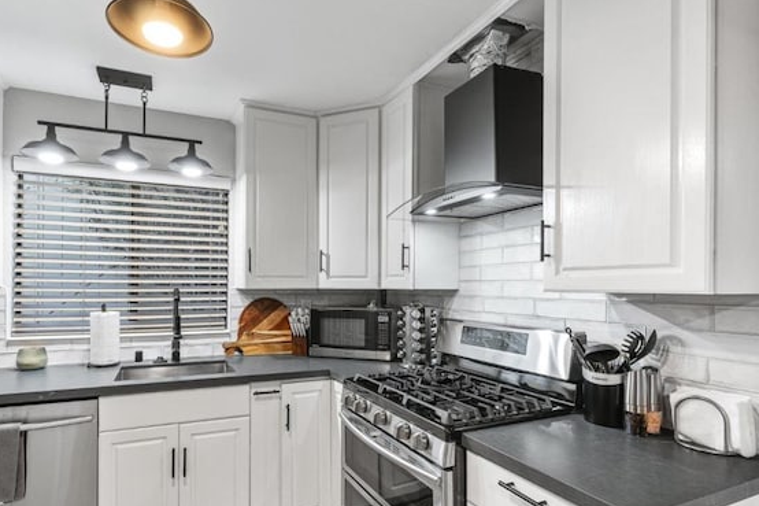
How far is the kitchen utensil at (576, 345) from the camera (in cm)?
155.4
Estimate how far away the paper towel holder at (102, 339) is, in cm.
241.2
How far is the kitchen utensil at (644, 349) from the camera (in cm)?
143.1
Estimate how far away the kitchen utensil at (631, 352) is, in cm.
144.9
